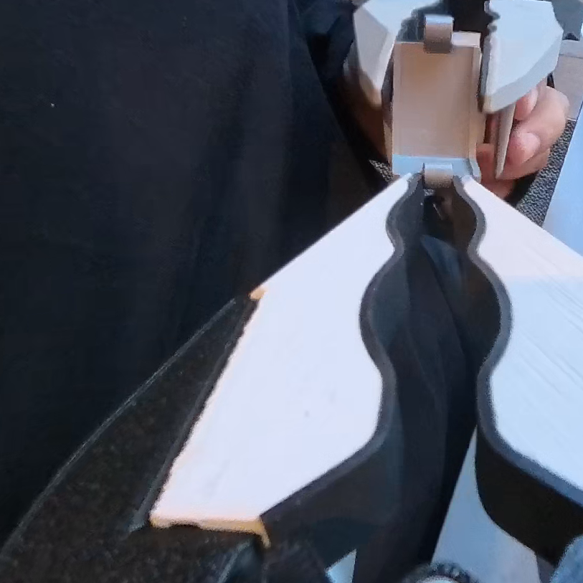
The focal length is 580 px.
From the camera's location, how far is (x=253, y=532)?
0.068m

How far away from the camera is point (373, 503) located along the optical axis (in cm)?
7.4

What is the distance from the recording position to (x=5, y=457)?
0.524 feet

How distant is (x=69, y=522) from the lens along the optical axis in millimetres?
73

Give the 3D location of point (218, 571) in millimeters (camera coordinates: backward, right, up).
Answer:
(-65, -6, -28)

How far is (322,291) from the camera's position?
0.099 meters

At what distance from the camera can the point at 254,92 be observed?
9.71 inches

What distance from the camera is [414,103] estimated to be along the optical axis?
152 millimetres

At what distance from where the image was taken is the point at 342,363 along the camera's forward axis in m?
0.085

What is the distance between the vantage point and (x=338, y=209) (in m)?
0.281
